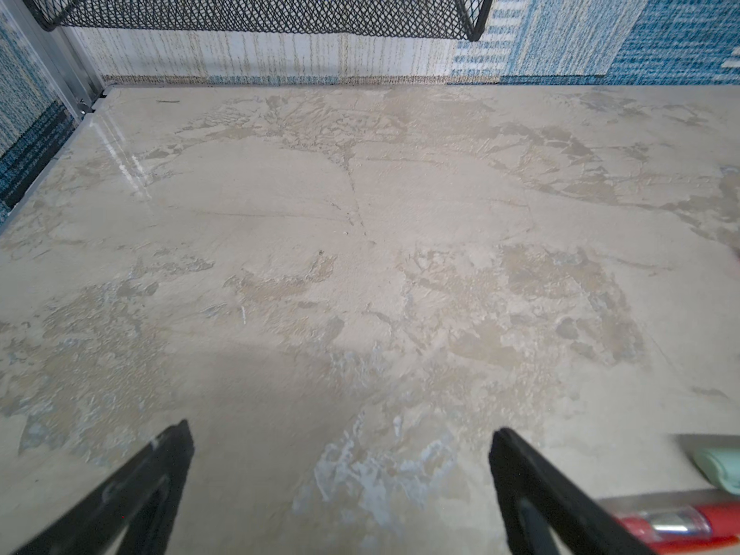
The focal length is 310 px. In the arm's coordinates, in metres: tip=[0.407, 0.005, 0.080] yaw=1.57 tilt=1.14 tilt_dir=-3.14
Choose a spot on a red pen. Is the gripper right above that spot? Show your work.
Red pen: at (700, 521)
Going straight down, the gripper lands at: (337, 477)
Offset right in the image ≈ 0.151 m
Offset up in the image ≈ -0.016 m
Image right, in the arm's axes = (cos(yaw), sin(yaw)) = (cos(1.57), sin(1.57)) = (0.001, 1.000)
Image up, in the arm's axes = (-sin(yaw), cos(yaw)) = (-1.000, 0.001)
Move = offset right * image right + offset up * image up = 0.151 * (0.001, 1.000) + (-0.016) * (-1.000, 0.001) = (0.016, 0.151) m
New position = tip + move = (0.407, 0.005) + (0.016, 0.151) = (0.423, 0.156) m
Length of the move = sqrt(0.016^2 + 0.151^2) = 0.152 m
Lined up (within 0.02 m)? 0.152 >= 0.02, so no
